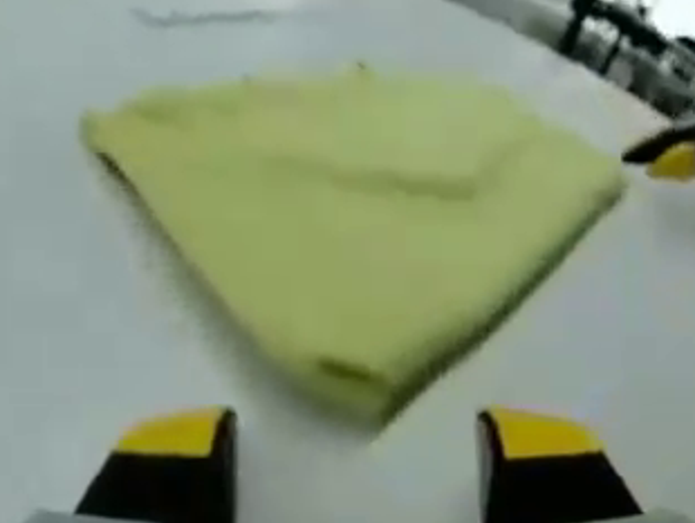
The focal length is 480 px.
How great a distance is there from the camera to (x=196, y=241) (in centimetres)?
17.6

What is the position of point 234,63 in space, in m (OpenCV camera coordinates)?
(-0.085, -0.145, 0.326)

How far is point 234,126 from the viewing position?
24.7 cm

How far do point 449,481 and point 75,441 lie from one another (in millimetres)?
111

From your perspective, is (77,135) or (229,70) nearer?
(77,135)

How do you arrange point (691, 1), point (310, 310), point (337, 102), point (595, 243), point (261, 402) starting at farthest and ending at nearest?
point (691, 1)
point (337, 102)
point (595, 243)
point (310, 310)
point (261, 402)

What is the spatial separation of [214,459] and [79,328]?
0.256ft

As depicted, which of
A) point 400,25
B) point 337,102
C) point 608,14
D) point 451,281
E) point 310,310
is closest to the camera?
point 310,310

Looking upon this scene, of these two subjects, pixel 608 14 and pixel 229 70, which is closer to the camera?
pixel 229 70

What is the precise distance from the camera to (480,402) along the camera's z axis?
0.16 meters

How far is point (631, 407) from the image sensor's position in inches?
6.90

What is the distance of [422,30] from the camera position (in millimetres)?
579

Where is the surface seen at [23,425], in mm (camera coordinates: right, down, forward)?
(-92, 50, 108)

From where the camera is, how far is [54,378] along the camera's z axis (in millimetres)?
123

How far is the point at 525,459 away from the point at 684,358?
0.19m

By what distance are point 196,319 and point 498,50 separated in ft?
2.05

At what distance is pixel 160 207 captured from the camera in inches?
7.19

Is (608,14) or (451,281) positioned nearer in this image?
(451,281)

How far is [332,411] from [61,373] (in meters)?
0.09

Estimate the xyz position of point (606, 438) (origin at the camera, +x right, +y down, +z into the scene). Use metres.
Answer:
(0.101, 0.073, 0.160)

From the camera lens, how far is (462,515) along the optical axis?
0.13 meters

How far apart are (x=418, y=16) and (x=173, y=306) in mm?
634

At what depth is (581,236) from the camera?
0.27 m
